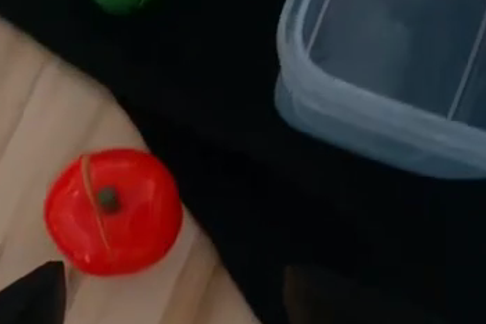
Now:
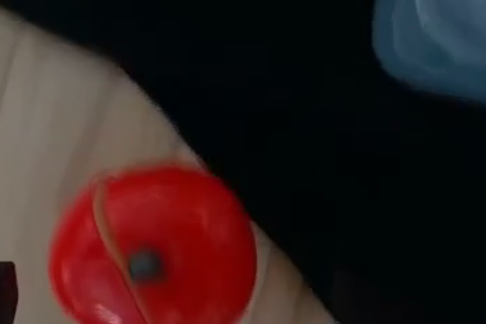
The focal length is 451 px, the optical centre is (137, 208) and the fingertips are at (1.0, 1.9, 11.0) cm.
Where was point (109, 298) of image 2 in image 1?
[81, 226]
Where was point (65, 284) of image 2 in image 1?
[56, 216]
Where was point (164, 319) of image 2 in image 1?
[115, 243]
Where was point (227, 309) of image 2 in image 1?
[156, 245]
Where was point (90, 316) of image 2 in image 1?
[66, 239]
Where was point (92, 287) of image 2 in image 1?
[71, 218]
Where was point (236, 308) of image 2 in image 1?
[163, 246]
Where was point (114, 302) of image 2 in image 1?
[84, 230]
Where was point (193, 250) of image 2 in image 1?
[141, 200]
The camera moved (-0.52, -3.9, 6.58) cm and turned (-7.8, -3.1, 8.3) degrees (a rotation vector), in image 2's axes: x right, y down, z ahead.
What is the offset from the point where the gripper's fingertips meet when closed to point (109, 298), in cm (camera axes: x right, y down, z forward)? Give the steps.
Match in image 1: (81, 226)
Lens distortion: small
Without the rotation = (81, 226) rotated by (7.8, 3.1, -8.3) degrees = (104, 171)
Disparity in y = 171 - 298 = -127 px
Pixels from centre = 171 - 208 = -37 px
Depth = (focal length * move down - pixels from centre * move ahead) / disparity = (451 * (-3.9) - (-37) * 6.58) / (-127) = (-1758.9 - (-243.46)) / (-127) = -1515.44 / (-127) = 11.9 cm
Right of the camera = (x - centre x) * depth / focal length = (109 - 137) * 11.9 / 451 = -0.7 cm
Down from the camera = (y - centre y) * depth / focal length = (298 - 208) * 11.9 / 451 = 2.4 cm
Offset = (right, down, depth) - fingertips = (-0.7, 2.4, 11.9) - (1.0, 1.9, 11.0) = (-1.7, 0.5, 0.9) cm
Between the fingers? maybe
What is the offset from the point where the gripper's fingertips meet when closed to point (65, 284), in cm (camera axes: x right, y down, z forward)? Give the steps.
Match in image 1: (56, 216)
Lens distortion: small
Without the rotation = (56, 216) rotated by (7.8, 3.1, -8.3) degrees = (78, 165)
Disparity in y = 165 - 284 = -119 px
Pixels from centre = 165 - 208 = -43 px
Depth = (focal length * move down - pixels from centre * move ahead) / disparity = (451 * (-3.9) - (-43) * 6.58) / (-119) = (-1758.9 - (-282.94)) / (-119) = -1475.96 / (-119) = 12.4 cm
Right of the camera = (x - centre x) * depth / focal length = (65 - 137) * 12.4 / 451 = -2.0 cm
Down from the camera = (y - centre y) * depth / focal length = (284 - 208) * 12.4 / 451 = 2.1 cm
Offset = (right, down, depth) - fingertips = (-2.0, 2.1, 12.4) - (1.0, 1.9, 11.0) = (-3.0, 0.2, 1.4) cm
Between the fingers? maybe
